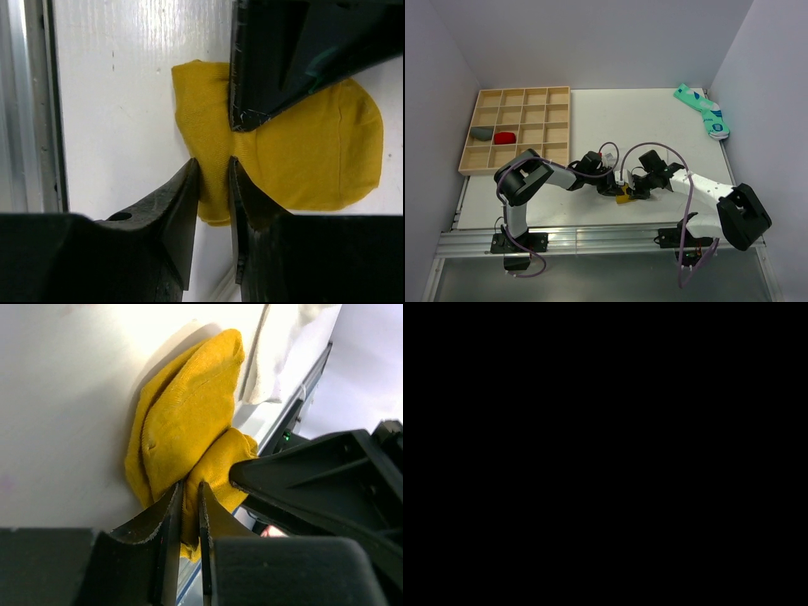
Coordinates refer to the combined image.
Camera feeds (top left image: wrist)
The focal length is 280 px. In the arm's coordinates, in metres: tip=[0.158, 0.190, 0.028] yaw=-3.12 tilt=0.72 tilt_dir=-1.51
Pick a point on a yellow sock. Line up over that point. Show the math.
Yellow sock: at (310, 146)
Going straight down, the gripper lands at: (213, 166)
Error right in the image ≈ 0.057 m
Error up in the image ≈ 0.007 m
Image right, in the arm's axes = (cos(yaw), sin(yaw)) = (cos(-3.12), sin(-3.12)) = (-1.000, -0.022)
Image up, in the arm's axes = (-sin(yaw), cos(yaw)) = (0.022, -1.000)
Move = error right · image right + error up · image up = 0.057 · (-1.000, -0.022) + 0.007 · (0.022, -1.000) = (-0.057, -0.008) m
New position = tip + move = (0.158, 0.190) + (-0.057, -0.008) = (0.101, 0.182) m
Distance to move = √((-0.057)² + (-0.008)²) = 0.058 m
Lined up before the move (within 0.02 m)? 0.058 ≥ 0.02, so no
